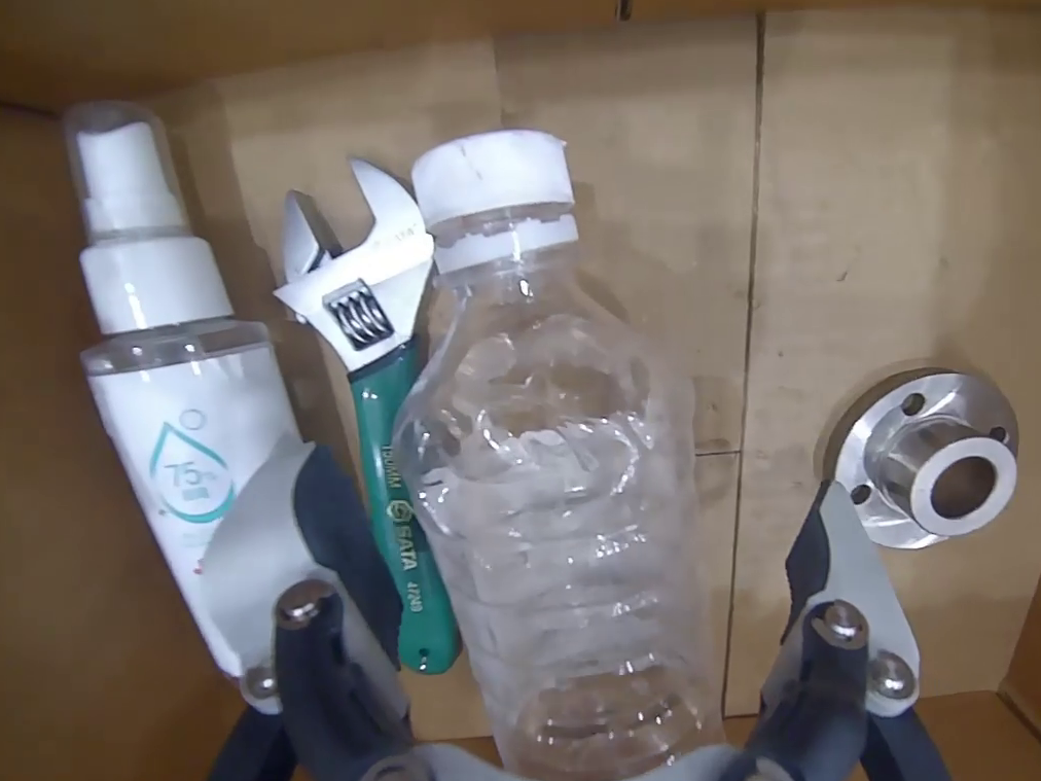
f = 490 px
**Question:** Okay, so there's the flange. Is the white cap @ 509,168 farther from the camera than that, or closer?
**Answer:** closer

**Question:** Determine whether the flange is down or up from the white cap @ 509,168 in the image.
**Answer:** down

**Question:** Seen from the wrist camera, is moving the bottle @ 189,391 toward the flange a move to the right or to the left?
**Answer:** right

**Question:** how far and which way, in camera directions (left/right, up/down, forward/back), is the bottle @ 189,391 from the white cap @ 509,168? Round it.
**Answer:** left 7 centimeters, then down 4 centimeters, then forward 2 centimeters

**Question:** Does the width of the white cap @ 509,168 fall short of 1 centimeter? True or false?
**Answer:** false

